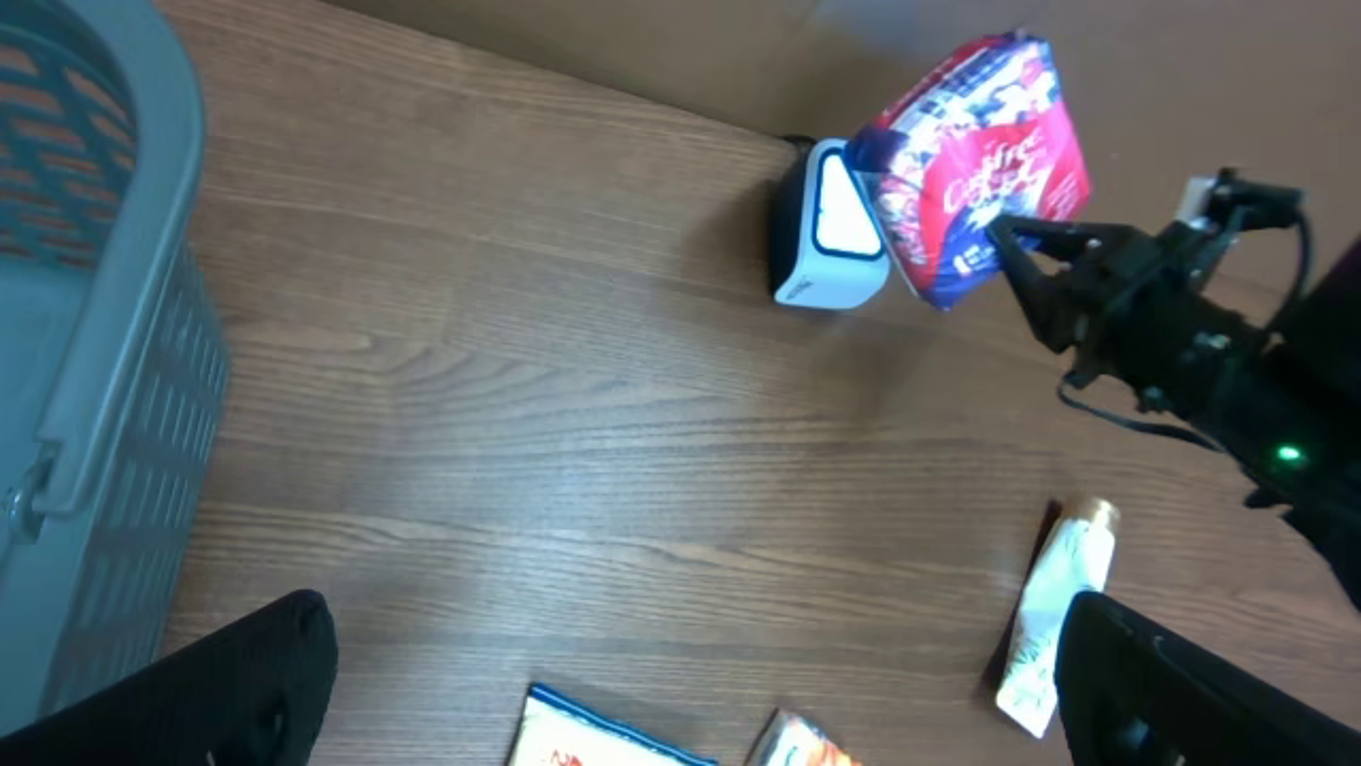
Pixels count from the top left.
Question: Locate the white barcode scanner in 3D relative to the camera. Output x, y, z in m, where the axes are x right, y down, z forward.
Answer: (0.118, -0.104, 0.557)

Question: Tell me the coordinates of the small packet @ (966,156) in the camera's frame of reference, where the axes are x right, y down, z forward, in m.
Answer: (0.174, -0.141, 0.425)

